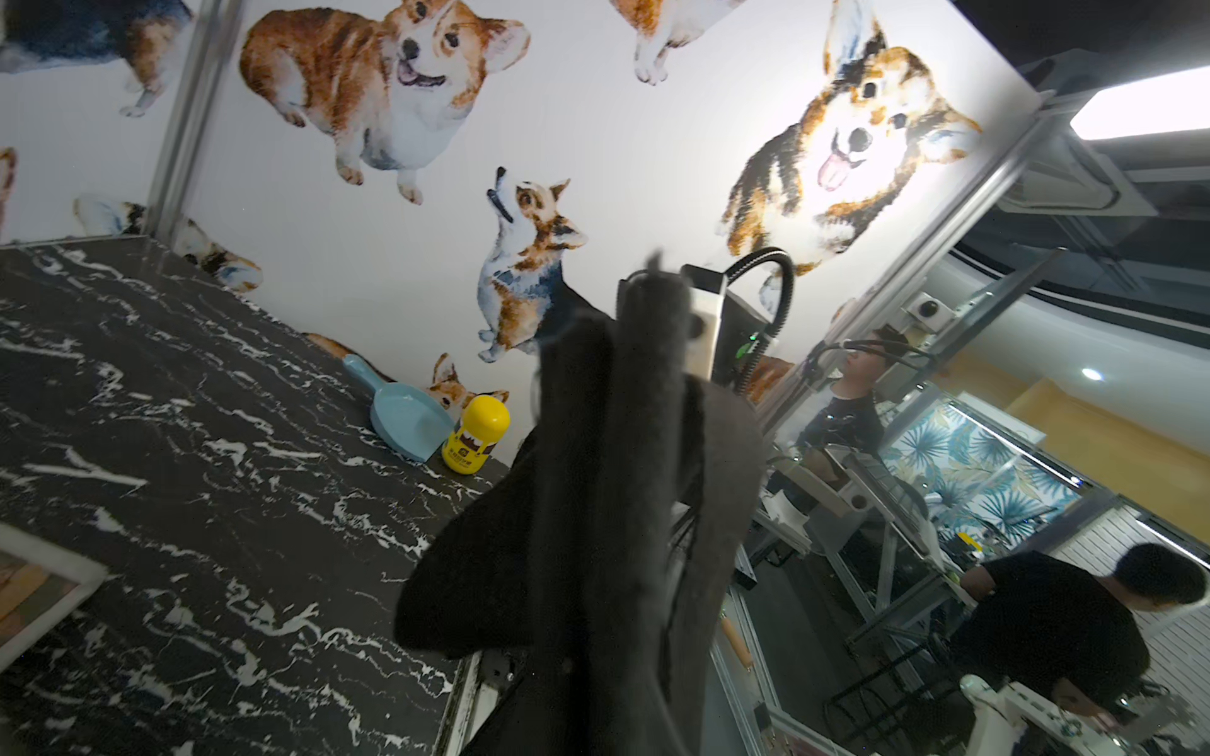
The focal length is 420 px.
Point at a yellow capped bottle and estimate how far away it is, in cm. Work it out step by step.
Location: (474, 440)
Opposite edges: (456, 472), (497, 398)
Apparent size = √((497 - 456)² + (472 - 398)²) = 85 px
Actual size ≈ 13.2 cm
Depth = focal length × actual size / apparent size = 420 × 13.2 / 85 = 65.2 cm
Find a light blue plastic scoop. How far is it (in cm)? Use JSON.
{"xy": [401, 419], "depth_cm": 70.5}
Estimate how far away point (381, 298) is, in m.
0.745
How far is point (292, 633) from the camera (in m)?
0.404
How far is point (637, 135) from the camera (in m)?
0.639
